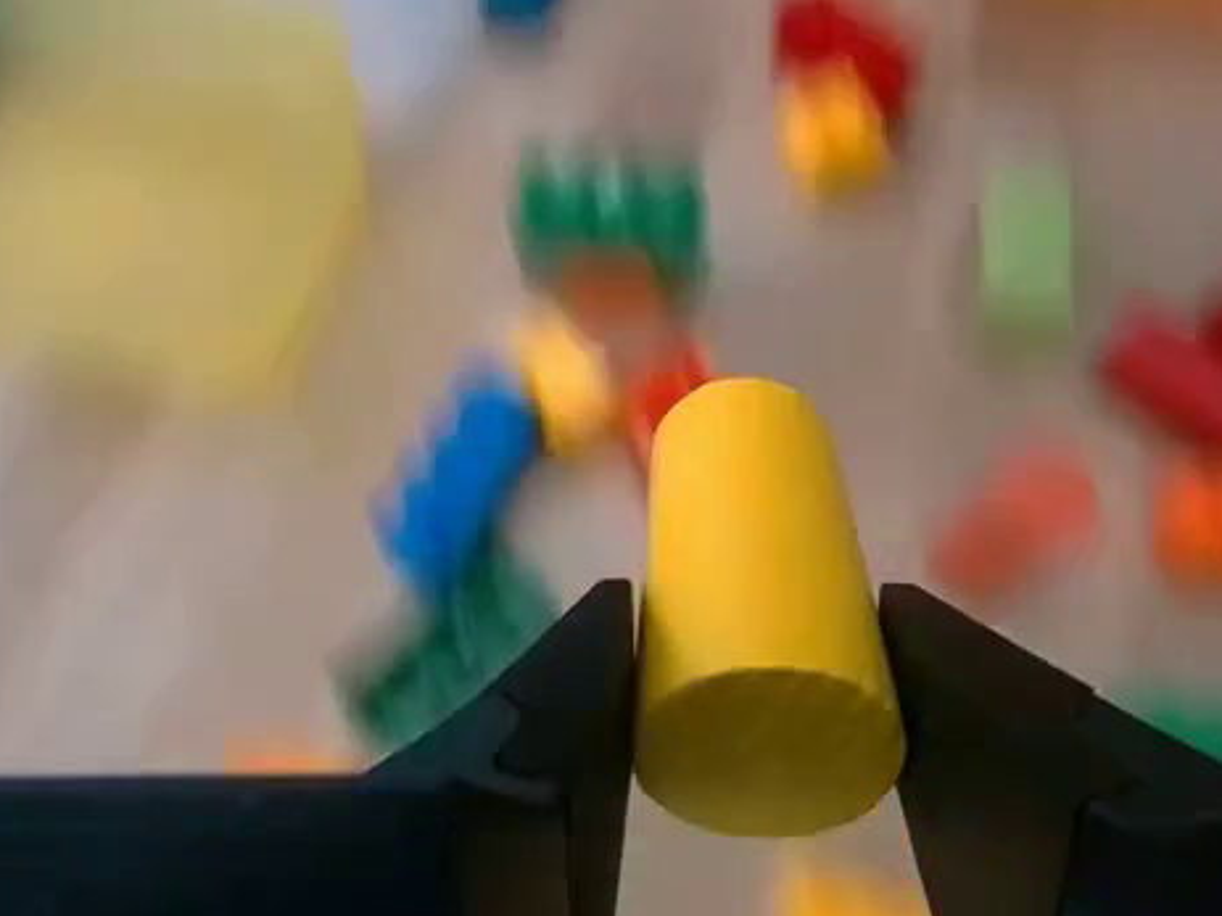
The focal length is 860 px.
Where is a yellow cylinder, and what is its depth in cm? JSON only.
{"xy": [766, 719], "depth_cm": 8.4}
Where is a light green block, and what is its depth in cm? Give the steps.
Position in the image: (1025, 201)
Edges: (983, 252), (1072, 252)
Apparent span = 1072 - 983 = 89 px
Actual span ≈ 3.2 cm
Depth = focal length × actual span / apparent span = 860 × 3.2 / 89 = 30.9 cm
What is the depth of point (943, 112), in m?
0.363
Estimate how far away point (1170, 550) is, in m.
0.282
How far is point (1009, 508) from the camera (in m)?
0.238
